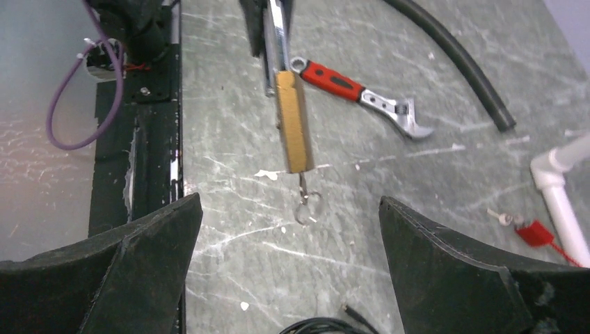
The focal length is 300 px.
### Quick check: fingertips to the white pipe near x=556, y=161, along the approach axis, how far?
Around 190 millimetres

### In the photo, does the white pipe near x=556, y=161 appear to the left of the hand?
No

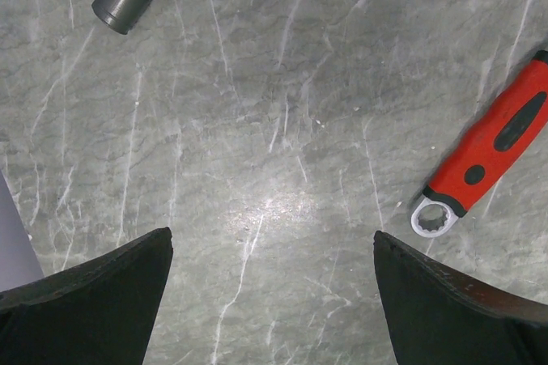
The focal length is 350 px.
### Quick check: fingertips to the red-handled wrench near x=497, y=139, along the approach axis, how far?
Around 86 millimetres

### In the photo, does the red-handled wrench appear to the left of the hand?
No

